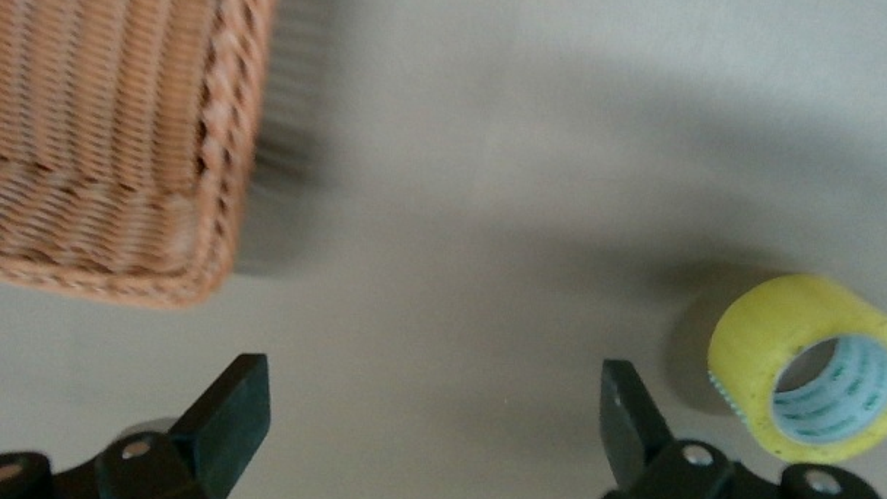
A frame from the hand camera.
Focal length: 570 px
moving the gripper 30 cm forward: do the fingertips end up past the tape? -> yes
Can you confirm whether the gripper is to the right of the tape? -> no
